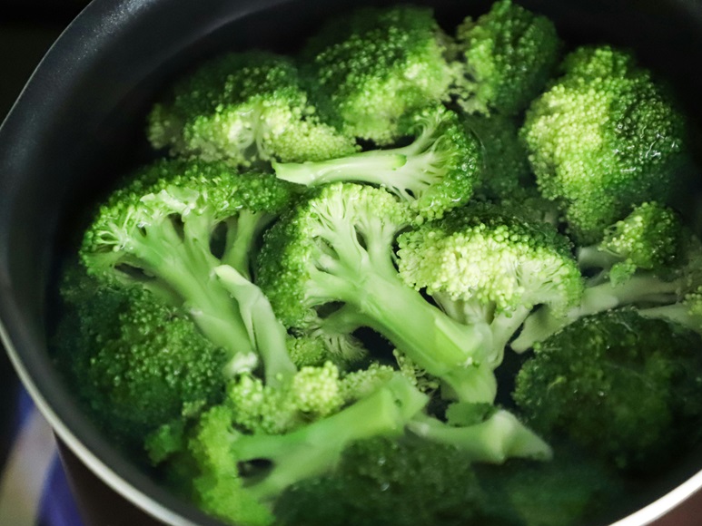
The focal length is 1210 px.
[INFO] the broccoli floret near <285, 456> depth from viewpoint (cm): 30
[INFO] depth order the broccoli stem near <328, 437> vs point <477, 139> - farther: point <477, 139>
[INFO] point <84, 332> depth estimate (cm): 31
